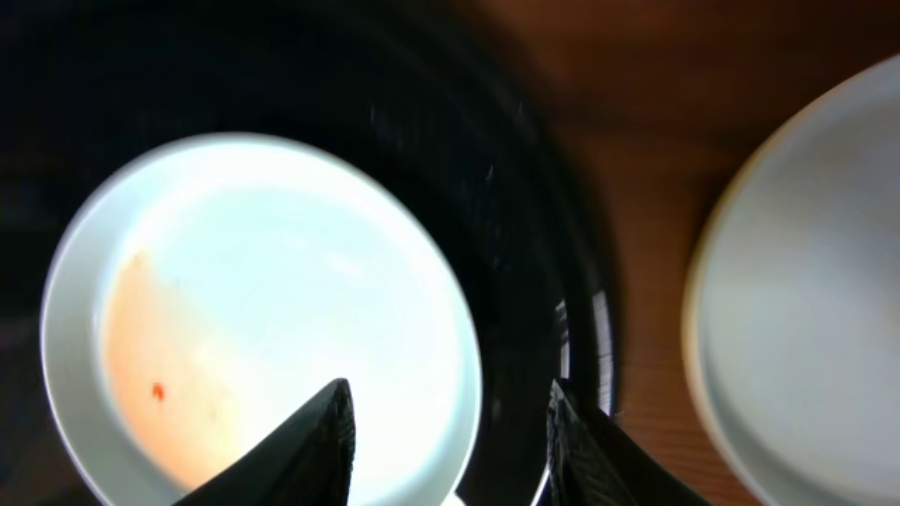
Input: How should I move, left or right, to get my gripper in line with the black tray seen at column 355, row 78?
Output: Left, I think.
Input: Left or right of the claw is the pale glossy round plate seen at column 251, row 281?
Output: I'd say left.
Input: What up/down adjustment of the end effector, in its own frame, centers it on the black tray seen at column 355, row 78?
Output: In the tool frame, the vertical correction needed to align with the black tray seen at column 355, row 78 is 0.059 m up.
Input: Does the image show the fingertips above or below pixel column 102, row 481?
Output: In the image, the fingertips are above pixel column 102, row 481.
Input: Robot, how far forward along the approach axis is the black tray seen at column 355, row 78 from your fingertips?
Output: 0.117 m along the approach axis.
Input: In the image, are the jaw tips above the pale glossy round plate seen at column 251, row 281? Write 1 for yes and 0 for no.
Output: 0.
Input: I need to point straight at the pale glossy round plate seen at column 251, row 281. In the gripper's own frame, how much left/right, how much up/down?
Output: Go 0.084 m to the left and 0.022 m down.
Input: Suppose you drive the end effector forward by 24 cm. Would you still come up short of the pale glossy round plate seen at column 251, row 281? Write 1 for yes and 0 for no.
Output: 0
